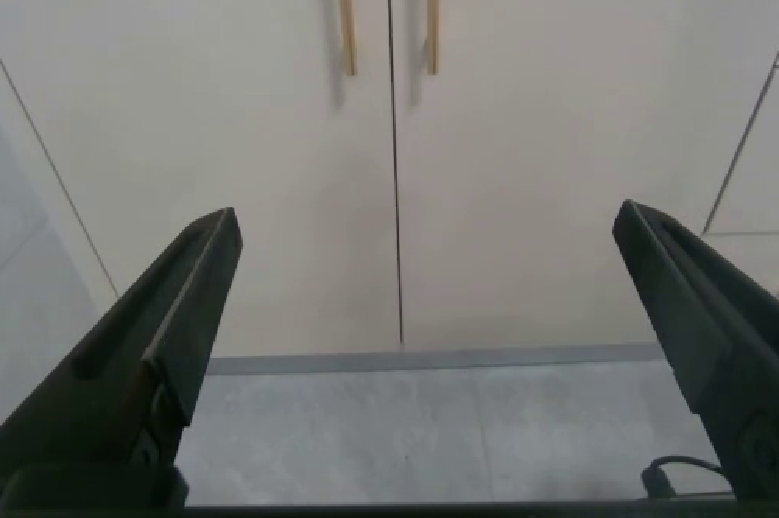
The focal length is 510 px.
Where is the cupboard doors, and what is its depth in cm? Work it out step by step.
Location: (519, 147)
Edge pixels: (398, 153), (734, 153)
Size in the image = 734 - 398 = 336 px
Real size ~ 40.0 cm
Depth = focal length * real size / size in the image = 510 * 40.0 / 336 = 60.7 cm
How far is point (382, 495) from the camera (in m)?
0.743
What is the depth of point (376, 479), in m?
0.758
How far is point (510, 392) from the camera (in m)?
0.862
